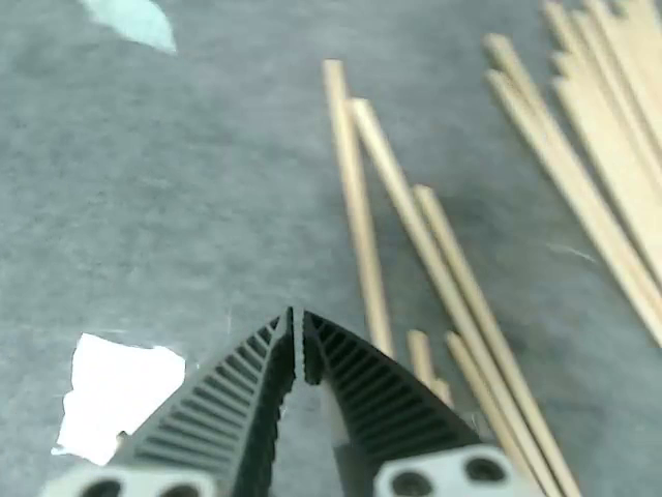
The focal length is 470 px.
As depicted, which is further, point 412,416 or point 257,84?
point 257,84

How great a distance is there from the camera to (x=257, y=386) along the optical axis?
9.6cm

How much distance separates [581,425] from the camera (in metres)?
0.20

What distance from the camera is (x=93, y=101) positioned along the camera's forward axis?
181mm

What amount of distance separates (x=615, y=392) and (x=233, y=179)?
188 mm

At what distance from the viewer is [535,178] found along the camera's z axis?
0.20 m

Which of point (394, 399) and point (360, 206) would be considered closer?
point (394, 399)

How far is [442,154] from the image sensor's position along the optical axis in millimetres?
195

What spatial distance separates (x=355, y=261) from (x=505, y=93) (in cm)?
9.4

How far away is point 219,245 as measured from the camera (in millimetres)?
187

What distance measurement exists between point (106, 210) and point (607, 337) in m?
0.22

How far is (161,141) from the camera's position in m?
0.18

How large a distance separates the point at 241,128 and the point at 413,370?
122 mm

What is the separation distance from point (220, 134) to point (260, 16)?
0.05 metres

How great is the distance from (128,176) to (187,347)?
0.233ft

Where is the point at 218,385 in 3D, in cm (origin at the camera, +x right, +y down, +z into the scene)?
(-2.3, 2.8, 9.7)

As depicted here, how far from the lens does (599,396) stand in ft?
0.67

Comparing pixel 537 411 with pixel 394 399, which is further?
pixel 537 411

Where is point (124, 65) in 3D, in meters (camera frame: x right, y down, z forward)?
(-0.079, -0.071, 0.182)

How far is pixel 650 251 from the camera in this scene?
0.20 metres

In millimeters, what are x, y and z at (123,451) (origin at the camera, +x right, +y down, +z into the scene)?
(-35, 34, 79)
